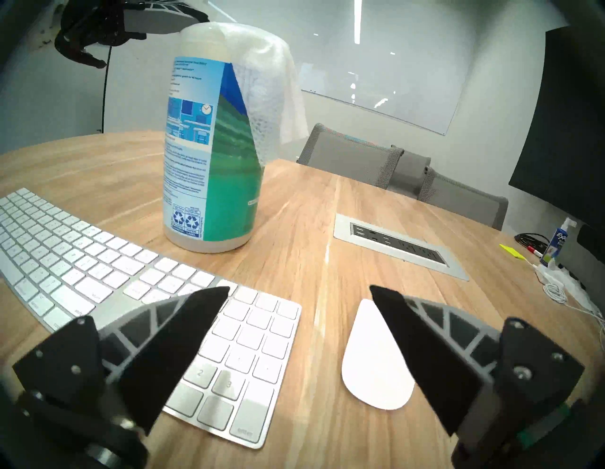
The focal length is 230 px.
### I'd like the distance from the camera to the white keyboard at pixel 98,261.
Depth: 17.8 cm.

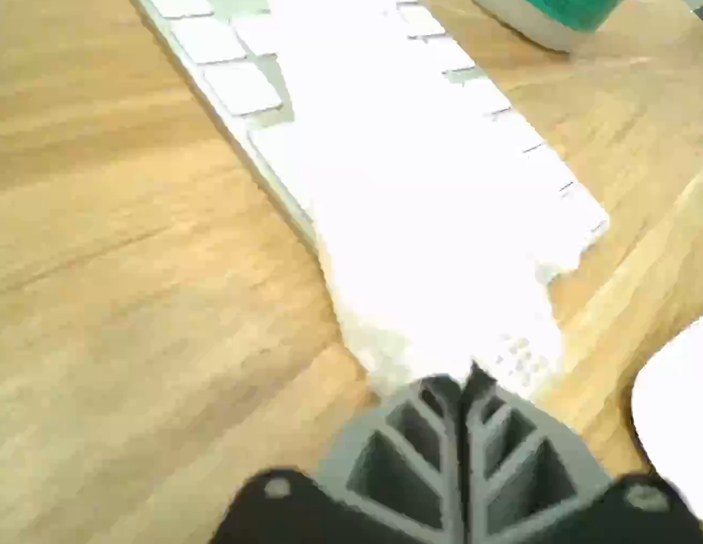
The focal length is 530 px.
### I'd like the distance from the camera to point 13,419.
Depth: 8.6 cm.

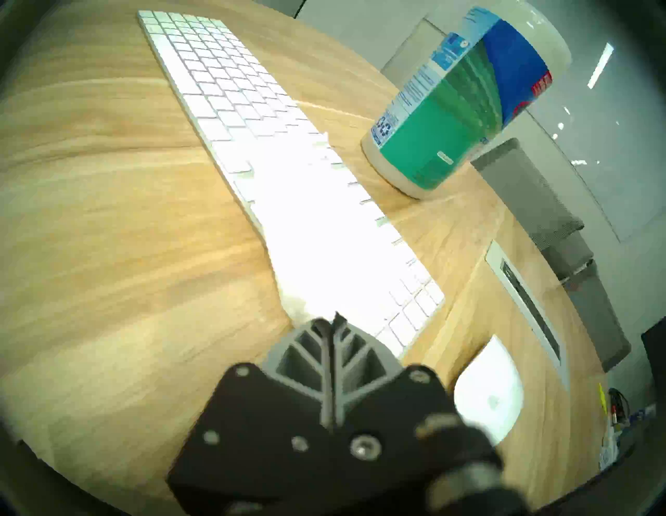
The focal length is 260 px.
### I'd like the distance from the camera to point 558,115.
Depth: 168.7 cm.

